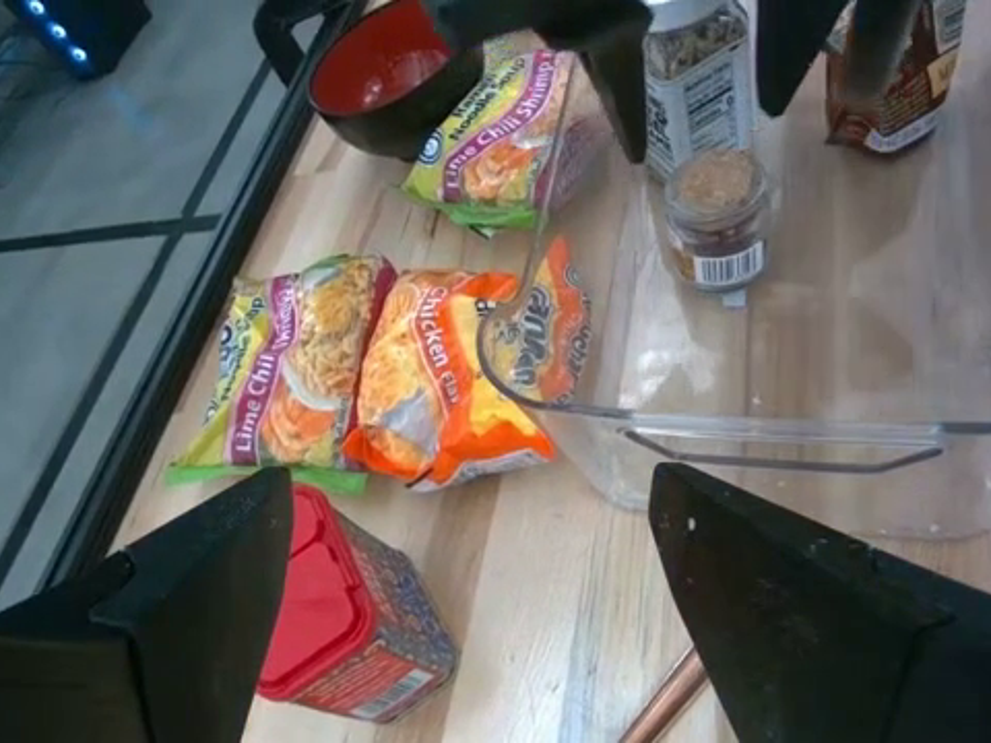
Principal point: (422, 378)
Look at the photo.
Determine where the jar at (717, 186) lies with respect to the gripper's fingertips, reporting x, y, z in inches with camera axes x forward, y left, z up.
6.2, -4.3, 3.8
